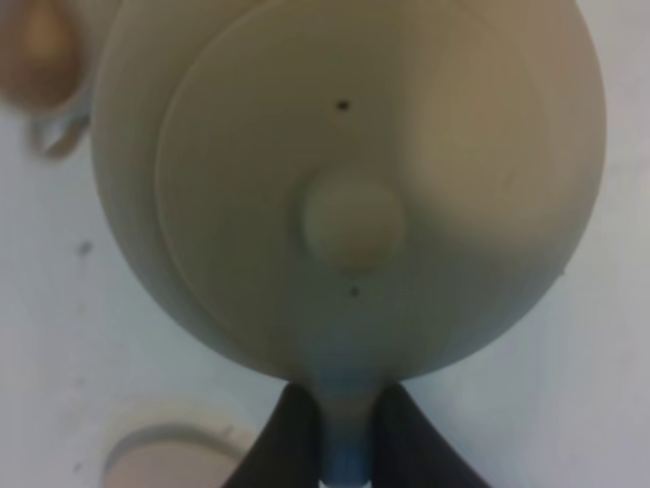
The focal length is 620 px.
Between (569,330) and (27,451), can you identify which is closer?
(569,330)

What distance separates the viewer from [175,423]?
320 millimetres

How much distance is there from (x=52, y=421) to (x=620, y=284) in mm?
304

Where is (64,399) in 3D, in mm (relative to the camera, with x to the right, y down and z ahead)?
(-143, 87, 344)

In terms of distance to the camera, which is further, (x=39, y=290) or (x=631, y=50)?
(x=39, y=290)

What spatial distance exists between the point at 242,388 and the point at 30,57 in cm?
17.6

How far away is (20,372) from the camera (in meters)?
0.35

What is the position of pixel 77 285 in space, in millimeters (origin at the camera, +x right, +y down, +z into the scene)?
(-123, 22, 313)

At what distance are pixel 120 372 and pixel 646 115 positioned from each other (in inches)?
10.68

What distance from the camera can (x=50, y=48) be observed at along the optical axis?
0.23 m

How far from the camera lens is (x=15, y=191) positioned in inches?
11.52

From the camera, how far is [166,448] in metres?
0.32

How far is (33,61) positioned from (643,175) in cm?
23.1

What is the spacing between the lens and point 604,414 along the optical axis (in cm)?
27.3

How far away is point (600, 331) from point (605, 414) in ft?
0.13

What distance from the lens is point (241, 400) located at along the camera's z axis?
0.31 meters

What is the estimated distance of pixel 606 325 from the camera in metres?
0.26

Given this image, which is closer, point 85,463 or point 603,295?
point 603,295

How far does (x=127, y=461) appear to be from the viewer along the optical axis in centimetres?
33.4

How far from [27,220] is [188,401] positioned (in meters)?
0.12

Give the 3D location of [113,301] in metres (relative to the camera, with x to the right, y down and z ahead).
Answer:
(-0.105, 0.030, 0.311)
